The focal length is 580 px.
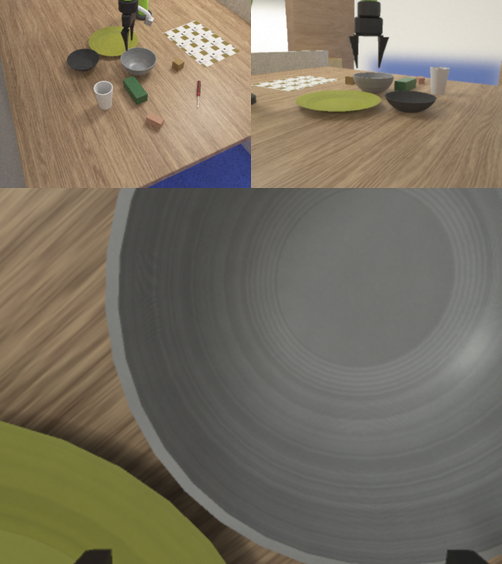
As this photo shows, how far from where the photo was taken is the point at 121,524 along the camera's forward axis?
199 millimetres

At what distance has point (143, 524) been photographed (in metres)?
0.198

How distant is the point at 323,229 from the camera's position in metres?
0.184

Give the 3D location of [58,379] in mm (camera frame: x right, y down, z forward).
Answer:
(-66, 1, 199)

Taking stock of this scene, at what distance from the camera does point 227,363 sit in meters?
0.182

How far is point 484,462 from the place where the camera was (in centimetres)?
17.7

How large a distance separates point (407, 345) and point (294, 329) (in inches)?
1.51

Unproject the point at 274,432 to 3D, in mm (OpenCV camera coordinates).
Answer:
(8, 18, 184)

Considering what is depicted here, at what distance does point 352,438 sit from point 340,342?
0.032 meters

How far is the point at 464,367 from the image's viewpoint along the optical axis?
0.631 feet

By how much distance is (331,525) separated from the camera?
0.547 ft

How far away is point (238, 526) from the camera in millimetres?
151

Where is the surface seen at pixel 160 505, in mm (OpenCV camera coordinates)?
(-30, 43, 192)

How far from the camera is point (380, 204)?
0.599 ft

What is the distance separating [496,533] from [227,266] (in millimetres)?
109
